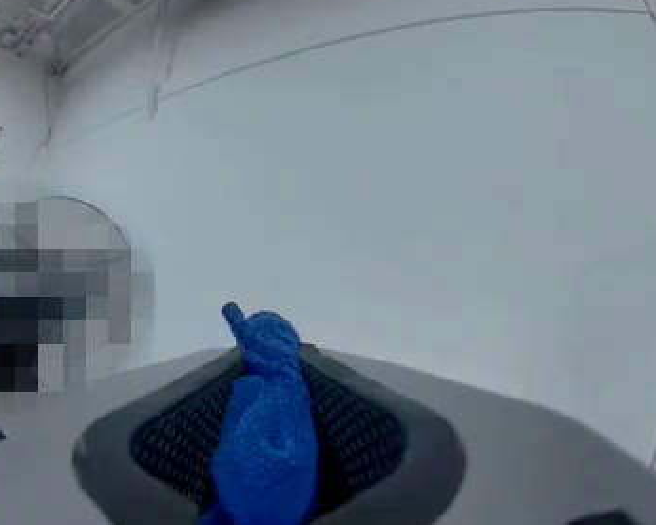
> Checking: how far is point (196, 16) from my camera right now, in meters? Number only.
1.243
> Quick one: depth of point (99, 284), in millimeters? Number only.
1061
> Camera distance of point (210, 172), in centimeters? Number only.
111.8
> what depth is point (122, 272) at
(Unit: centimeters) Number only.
108.4
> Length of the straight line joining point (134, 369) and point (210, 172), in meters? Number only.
1.039
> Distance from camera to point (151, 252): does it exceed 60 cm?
Yep
